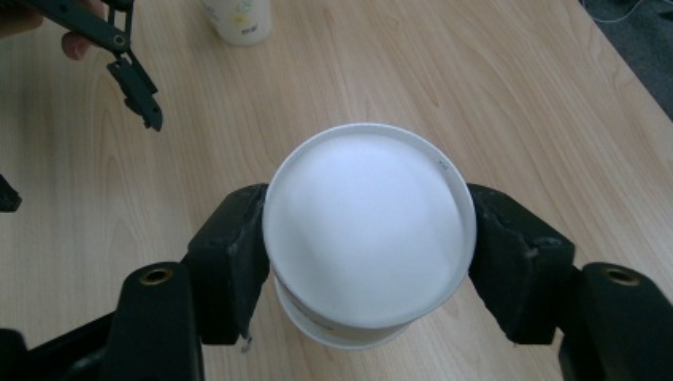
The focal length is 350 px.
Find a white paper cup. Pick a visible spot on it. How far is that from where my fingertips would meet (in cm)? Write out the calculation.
Where the fingertips would meet: at (363, 210), depth ≈ 11.2 cm
White paper cup: at (370, 226), depth ≈ 8.7 cm
Ahead = object depth - fingertip depth = 8.7 - 11.2 = -2.5 cm
Right of the fingertips ≈ 0.0 cm
Down from the fingertips ≈ 0.3 cm
Total distance = √(ahead² + right² + down²) = √((-2.5)² + 0.0² + 0.3²) = 2.5 cm
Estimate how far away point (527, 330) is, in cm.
7.4
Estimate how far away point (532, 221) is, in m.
0.077
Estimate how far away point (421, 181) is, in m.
0.092
